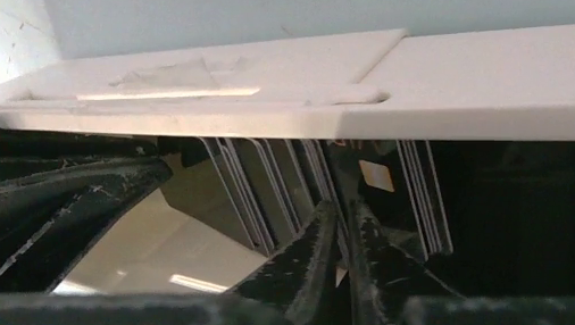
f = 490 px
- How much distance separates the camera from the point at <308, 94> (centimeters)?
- Approx. 11.1 cm
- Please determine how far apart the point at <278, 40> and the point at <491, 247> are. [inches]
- Approx. 3.9 in
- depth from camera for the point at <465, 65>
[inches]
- Approx. 4.1 in
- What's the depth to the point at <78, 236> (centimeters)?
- Approx. 20.8 cm
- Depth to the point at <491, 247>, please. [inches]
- Approx. 5.1 in
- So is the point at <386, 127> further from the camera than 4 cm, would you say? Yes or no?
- Yes
